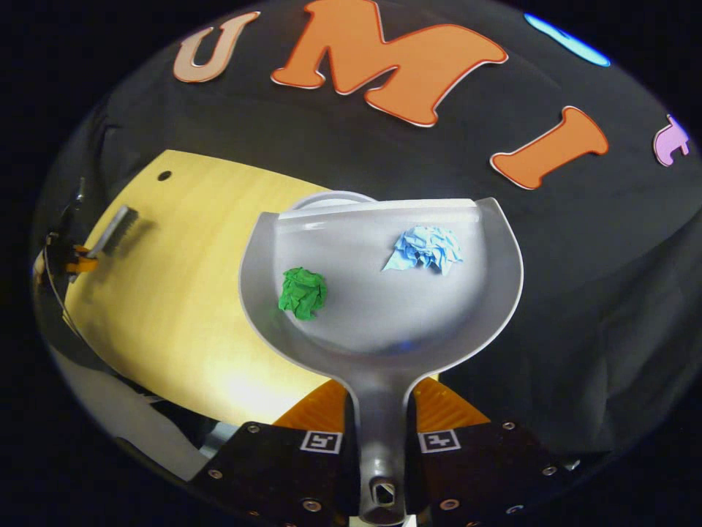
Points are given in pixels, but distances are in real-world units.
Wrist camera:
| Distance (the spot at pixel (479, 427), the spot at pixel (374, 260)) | 130 millimeters |
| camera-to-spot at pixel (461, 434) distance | 54 millimeters |
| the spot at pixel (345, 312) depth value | 153 millimeters |
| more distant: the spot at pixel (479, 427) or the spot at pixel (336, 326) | the spot at pixel (336, 326) |
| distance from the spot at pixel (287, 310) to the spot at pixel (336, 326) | 36 millimeters |
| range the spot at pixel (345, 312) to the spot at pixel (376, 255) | 50 millimeters |
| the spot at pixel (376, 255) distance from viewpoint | 166 millimeters |
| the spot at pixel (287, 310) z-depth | 156 millimeters |
